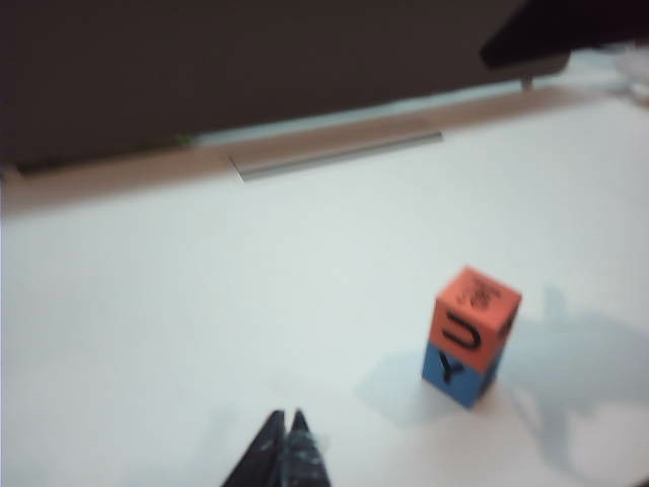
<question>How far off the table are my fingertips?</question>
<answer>I'd estimate 0.266 m.</answer>
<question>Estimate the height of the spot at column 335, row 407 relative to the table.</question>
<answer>It's 0.000 m up.</answer>
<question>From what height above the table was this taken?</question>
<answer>The camera is at 0.355 m.</answer>
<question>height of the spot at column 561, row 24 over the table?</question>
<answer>Its height is 0.307 m.</answer>
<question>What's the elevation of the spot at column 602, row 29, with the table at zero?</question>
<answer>It's 0.308 m up.</answer>
